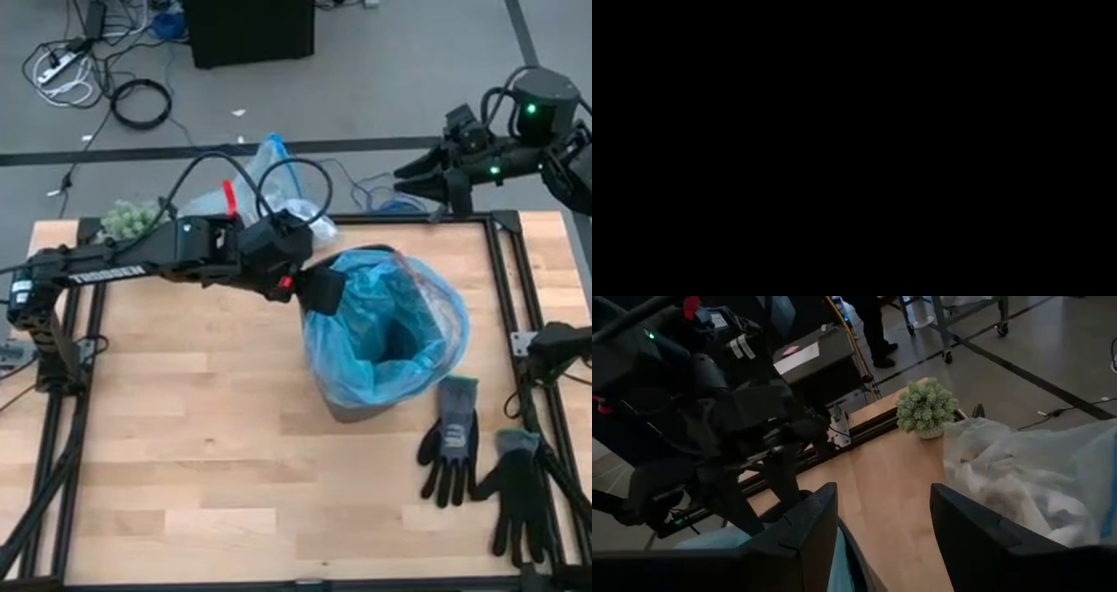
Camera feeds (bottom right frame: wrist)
1. The grey-white bag at (1035, 477) sits on which side of the fingers, left or right?
right
2. How far is the grey-white bag at (1035, 477) beyond where the jaws currently end, along the gripper axis, in cm?
27
